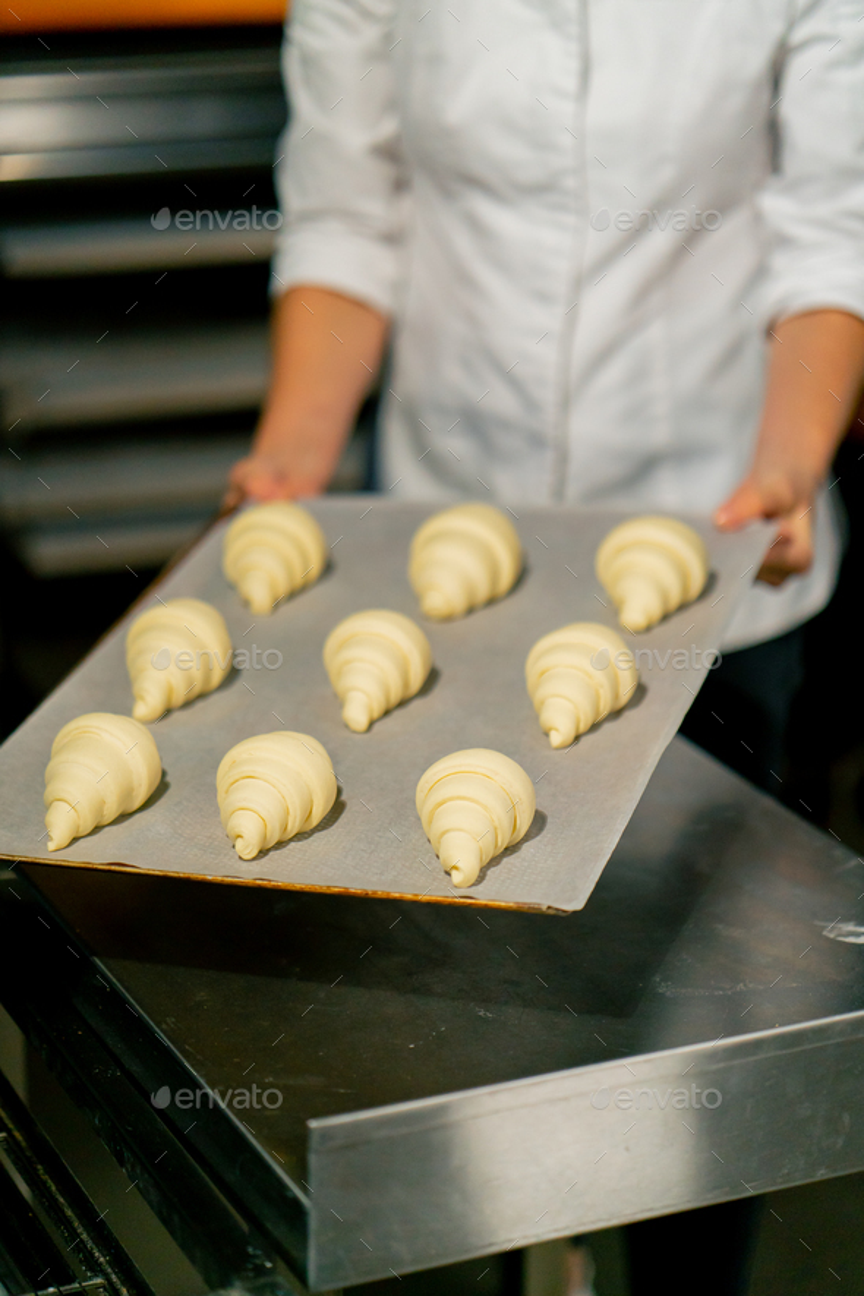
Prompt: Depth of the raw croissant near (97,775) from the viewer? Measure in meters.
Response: Approximately 1.19 m.

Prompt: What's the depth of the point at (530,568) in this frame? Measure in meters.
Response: Approximately 1.52 m.

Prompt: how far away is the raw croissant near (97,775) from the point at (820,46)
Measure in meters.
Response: Approximately 0.84 m.

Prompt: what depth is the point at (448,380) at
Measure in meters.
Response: Approximately 1.72 m.

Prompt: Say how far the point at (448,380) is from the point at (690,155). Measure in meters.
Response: Approximately 0.31 m.

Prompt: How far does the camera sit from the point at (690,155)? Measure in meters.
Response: Approximately 1.54 m.

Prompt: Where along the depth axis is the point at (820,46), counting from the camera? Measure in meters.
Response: Approximately 1.51 m.

